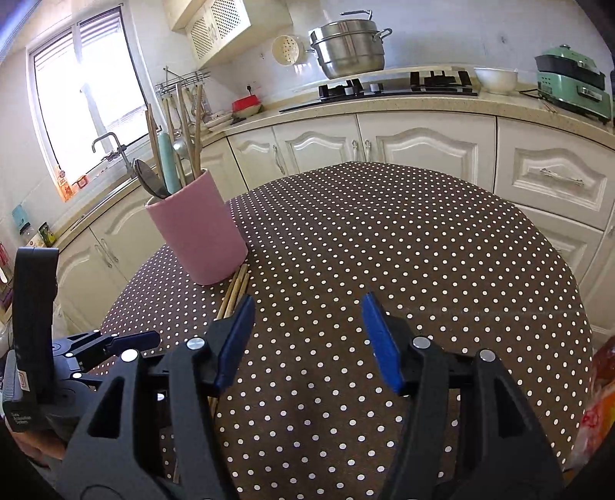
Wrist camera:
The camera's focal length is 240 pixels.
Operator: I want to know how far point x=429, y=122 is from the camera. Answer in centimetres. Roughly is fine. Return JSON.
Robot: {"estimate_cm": 53}
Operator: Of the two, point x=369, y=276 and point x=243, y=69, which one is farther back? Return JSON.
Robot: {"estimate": "point x=243, y=69"}
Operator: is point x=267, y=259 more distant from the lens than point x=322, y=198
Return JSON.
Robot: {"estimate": false}
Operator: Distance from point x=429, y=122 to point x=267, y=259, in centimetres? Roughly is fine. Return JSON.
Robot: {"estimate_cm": 57}
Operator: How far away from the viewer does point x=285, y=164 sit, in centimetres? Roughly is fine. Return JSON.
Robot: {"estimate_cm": 105}
